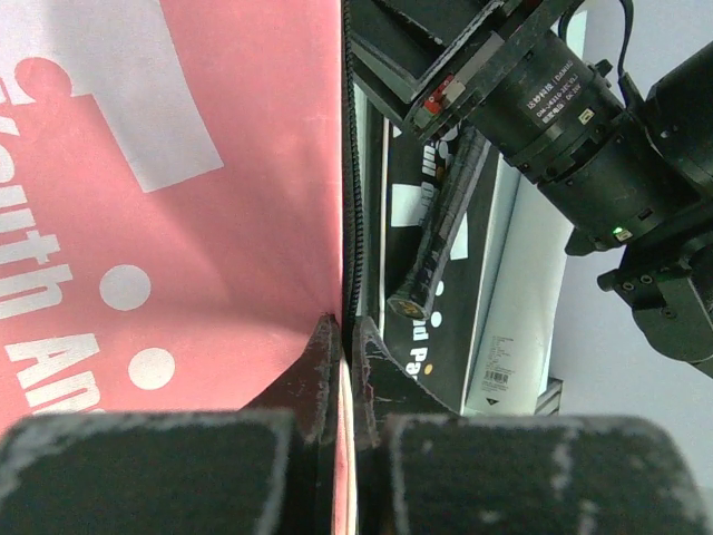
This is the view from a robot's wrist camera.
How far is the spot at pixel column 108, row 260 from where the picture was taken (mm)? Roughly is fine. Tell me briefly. The depth is 163 millimeters.
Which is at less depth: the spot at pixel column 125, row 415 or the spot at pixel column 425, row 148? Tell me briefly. The spot at pixel column 125, row 415 is nearer.
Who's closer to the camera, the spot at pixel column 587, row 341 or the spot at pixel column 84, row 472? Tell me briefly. The nearer one is the spot at pixel column 84, row 472.
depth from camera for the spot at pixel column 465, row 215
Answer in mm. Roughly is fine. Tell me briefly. The depth is 387 millimeters.
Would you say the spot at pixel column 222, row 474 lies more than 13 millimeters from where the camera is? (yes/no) yes
